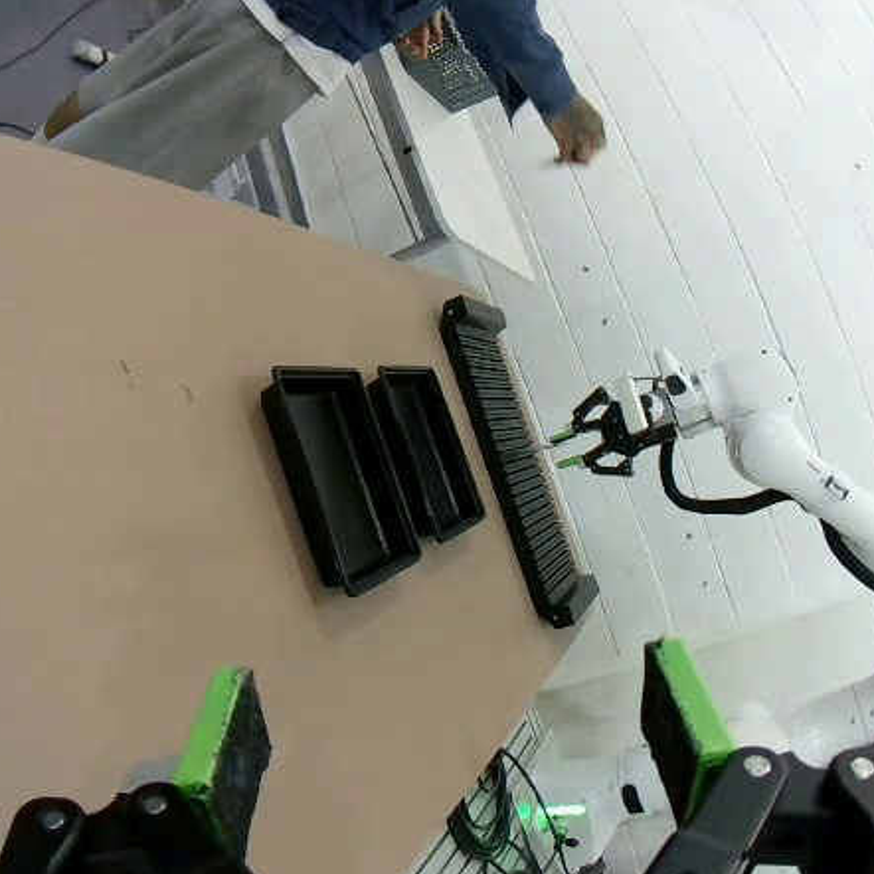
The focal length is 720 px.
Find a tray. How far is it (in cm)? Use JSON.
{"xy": [345, 489], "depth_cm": 62.9}
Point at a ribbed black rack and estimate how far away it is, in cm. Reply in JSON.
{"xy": [471, 325], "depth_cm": 102.4}
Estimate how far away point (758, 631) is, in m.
1.97
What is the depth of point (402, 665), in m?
0.61
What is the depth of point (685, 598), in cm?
206.9
